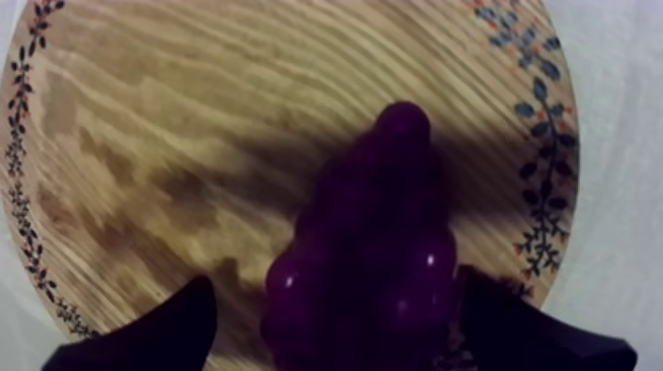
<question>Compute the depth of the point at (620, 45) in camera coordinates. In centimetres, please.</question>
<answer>12.6 cm.</answer>
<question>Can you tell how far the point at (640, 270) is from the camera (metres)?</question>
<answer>0.149 m.</answer>
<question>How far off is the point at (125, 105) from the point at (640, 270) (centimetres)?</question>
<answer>27.9 cm.</answer>
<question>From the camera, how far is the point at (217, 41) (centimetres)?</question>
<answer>15.2 cm.</answer>
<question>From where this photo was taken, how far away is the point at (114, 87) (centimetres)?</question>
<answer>16.6 cm.</answer>
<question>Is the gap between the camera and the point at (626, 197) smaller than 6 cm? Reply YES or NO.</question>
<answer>NO.</answer>
